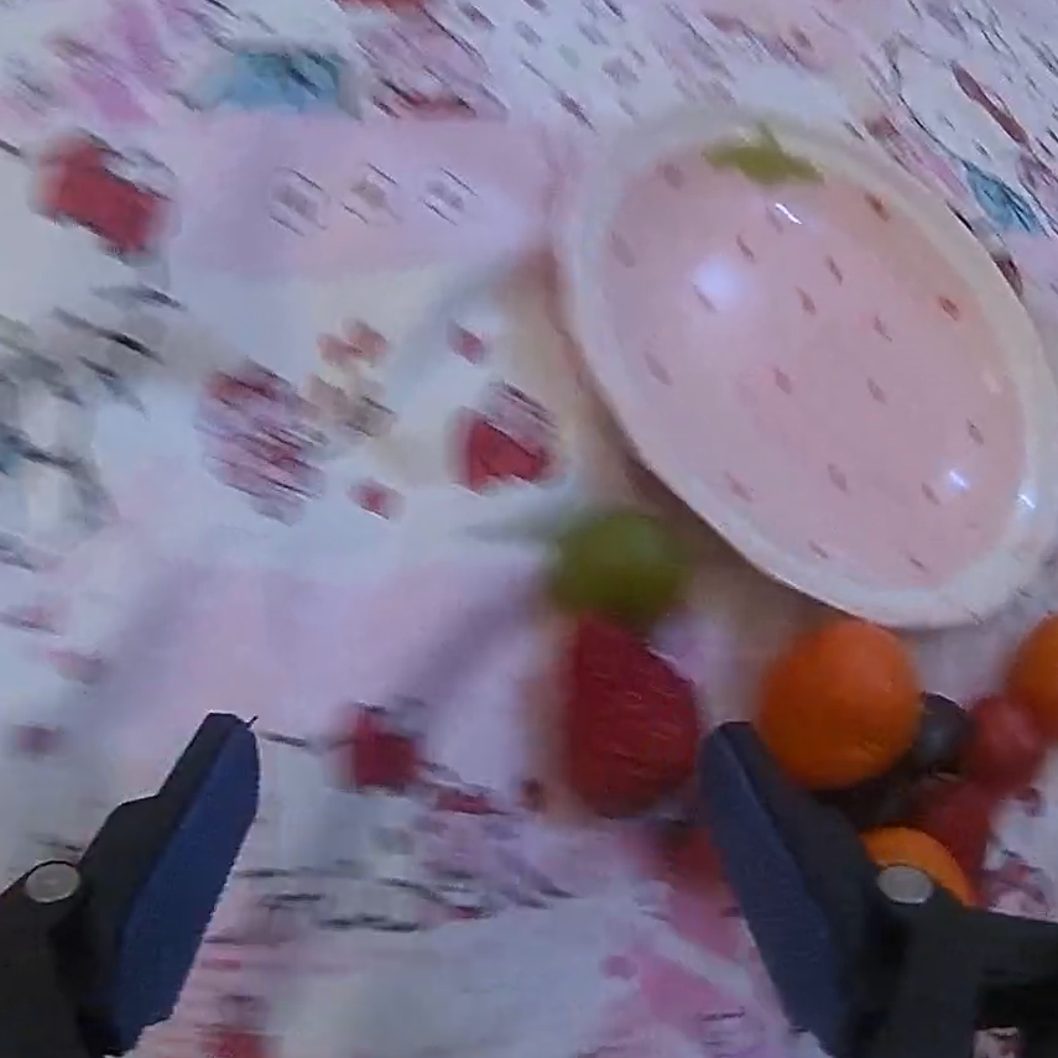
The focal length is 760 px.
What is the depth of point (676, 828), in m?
0.174
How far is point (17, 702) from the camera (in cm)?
13.5
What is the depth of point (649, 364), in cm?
22.0
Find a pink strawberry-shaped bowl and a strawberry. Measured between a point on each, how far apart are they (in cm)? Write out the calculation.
Pink strawberry-shaped bowl: pixel (804, 344), depth ≈ 24.0 cm
Strawberry: pixel (626, 708), depth ≈ 15.8 cm
Gap across the image ≈ 13.1 cm
Depth gap = 24.0 - 15.8 = 8.2 cm
Straight-line distance = √(gap across the image² + depth gap²) = √(13.1² + 8.2²) = 15.5 cm
